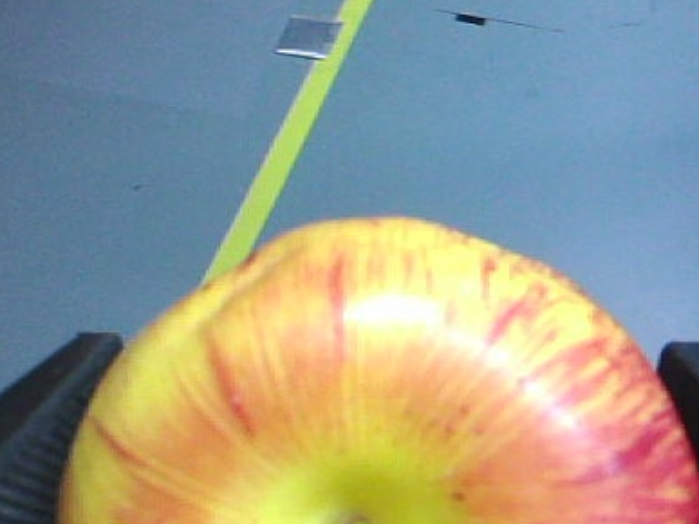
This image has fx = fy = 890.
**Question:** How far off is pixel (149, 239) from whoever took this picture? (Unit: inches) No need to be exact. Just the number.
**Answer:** 63

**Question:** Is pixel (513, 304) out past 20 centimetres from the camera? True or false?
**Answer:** False.

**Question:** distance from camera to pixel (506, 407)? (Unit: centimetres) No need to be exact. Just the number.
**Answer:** 9

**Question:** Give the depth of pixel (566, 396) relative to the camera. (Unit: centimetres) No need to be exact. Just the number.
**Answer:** 10

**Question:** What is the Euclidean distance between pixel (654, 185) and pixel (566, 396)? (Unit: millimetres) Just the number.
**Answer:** 1485

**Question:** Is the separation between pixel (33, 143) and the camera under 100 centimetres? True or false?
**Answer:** False.

